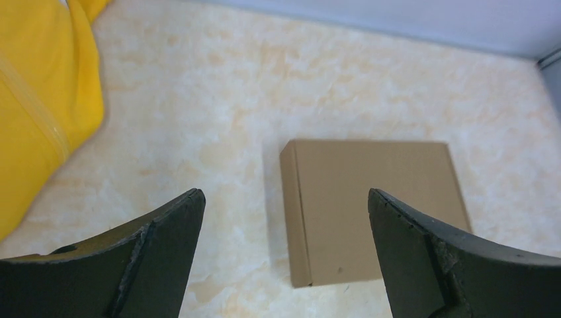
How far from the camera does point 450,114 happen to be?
0.563m

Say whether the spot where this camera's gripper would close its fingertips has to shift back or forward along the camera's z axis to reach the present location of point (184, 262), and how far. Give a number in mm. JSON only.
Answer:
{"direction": "back", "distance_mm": 27}

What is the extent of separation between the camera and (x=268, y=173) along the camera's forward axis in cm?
42.1

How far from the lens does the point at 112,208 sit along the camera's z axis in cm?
35.1

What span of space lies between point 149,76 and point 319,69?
0.280 metres

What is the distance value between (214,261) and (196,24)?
1.243 feet

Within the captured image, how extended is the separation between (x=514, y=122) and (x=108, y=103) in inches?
30.24

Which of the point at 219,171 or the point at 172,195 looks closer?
the point at 172,195

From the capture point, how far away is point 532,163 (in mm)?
578

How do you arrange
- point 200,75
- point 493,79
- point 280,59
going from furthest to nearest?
1. point 493,79
2. point 280,59
3. point 200,75

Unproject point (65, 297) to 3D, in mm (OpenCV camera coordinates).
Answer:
(-44, 28, 56)

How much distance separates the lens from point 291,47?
0.514 m

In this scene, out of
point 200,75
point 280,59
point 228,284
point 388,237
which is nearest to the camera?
point 388,237

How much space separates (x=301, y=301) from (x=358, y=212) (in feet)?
0.455

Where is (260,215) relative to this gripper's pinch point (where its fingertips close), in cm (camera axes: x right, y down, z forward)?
(-3.3, 5.9, 24.8)

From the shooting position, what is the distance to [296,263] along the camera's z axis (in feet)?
1.185

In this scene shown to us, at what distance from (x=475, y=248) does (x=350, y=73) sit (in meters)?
0.494

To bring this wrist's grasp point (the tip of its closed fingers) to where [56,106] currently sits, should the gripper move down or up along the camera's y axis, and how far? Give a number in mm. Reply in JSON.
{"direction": "up", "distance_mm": 77}

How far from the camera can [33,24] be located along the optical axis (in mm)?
316

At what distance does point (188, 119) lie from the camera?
0.417 m

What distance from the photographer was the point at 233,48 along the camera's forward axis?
18.92 inches

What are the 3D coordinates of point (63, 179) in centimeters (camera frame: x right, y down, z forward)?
(-27.2, 2.5, 34.8)

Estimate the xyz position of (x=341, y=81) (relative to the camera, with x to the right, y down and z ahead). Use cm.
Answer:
(10.3, -14.1, 51.8)

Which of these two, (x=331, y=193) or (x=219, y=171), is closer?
(x=331, y=193)

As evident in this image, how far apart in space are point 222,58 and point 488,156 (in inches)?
20.89

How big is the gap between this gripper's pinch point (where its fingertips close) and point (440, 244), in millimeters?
82

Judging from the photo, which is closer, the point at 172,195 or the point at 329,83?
the point at 172,195
